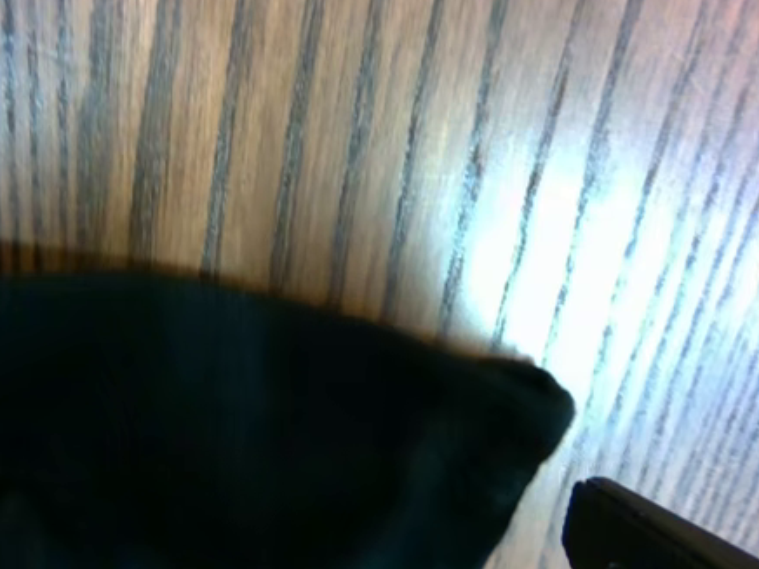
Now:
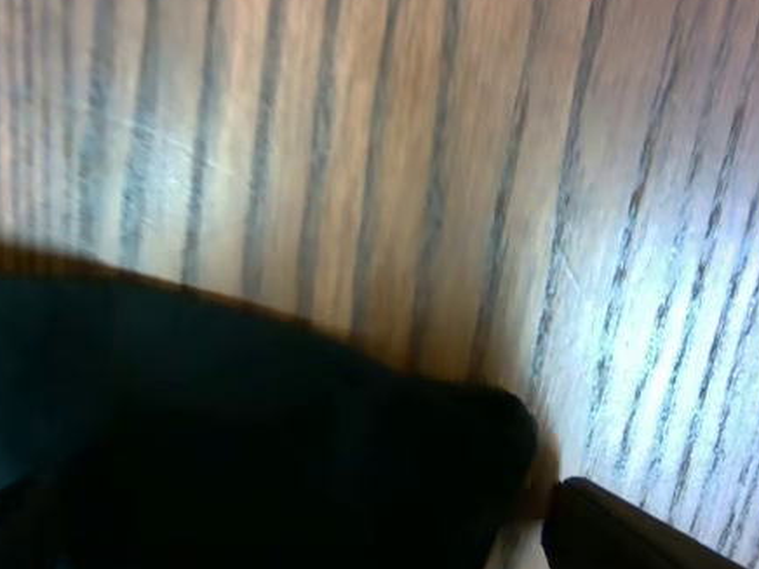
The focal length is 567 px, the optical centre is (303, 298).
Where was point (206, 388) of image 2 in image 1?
[233, 381]
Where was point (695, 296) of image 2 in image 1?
[688, 267]
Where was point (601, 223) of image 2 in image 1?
[619, 201]
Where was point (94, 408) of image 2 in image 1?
[103, 410]
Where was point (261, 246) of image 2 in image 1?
[293, 226]
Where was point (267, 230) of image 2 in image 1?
[299, 209]
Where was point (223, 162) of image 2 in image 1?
[253, 134]
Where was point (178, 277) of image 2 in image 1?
[198, 262]
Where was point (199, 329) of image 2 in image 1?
[225, 318]
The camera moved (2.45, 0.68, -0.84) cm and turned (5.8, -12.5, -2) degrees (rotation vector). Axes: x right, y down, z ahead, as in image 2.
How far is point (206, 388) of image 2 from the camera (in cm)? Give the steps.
In image 1: (233, 381)
Lens distortion: small
With the camera's turn undone = (233, 381) rotated by (-5.8, 12.5, 2) degrees = (353, 440)
Shift in x = 353 − 206 = 147 px
Pixels from centre = 353 − 303 = 50 px
Depth = (focal length × move right − pixels from centre × move ahead) ÷ shift = (567 × 2.45 − 50 × (-0.84)) ÷ 147 = (1389.15 − (-42)) ÷ 147 = 1431.15 ÷ 147 = 9.7 cm
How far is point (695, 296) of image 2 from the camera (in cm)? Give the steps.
In image 1: (688, 267)
Lens distortion: small
With the camera's turn undone = (688, 267) rotated by (-5.8, 12.5, 2) degrees = (905, 343)
Shift in x = 905 − 695 = 210 px
Pixels from centre = 905 − 303 = 602 px
Depth = (focal length × move right − pixels from centre × move ahead) ÷ shift = (567 × 2.45 − 602 × (-0.84)) ÷ 210 = (1389.15 − (-505.68)) ÷ 210 = 1894.83 ÷ 210 = 9.0 cm
